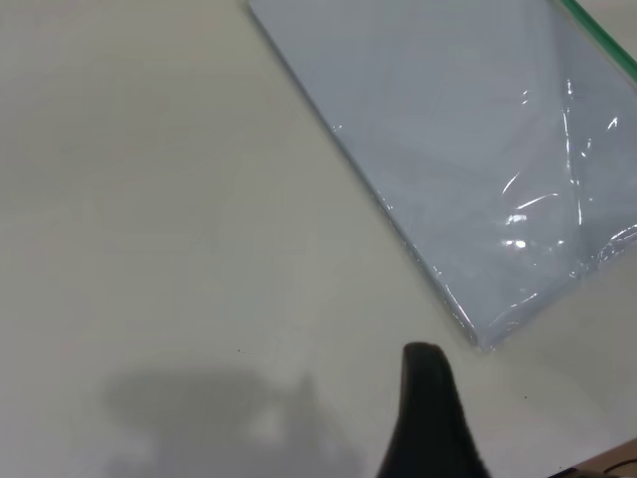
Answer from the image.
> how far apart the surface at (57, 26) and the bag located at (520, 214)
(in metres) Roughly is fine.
~0.37 metres.
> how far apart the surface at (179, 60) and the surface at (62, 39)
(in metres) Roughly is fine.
~0.08 metres.
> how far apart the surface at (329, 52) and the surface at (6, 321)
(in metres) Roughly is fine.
~0.30 metres.
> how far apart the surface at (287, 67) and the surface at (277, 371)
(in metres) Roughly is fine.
~0.23 metres.
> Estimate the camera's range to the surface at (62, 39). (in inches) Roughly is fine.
~18 inches.
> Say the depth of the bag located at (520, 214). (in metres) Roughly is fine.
~0.47 metres.
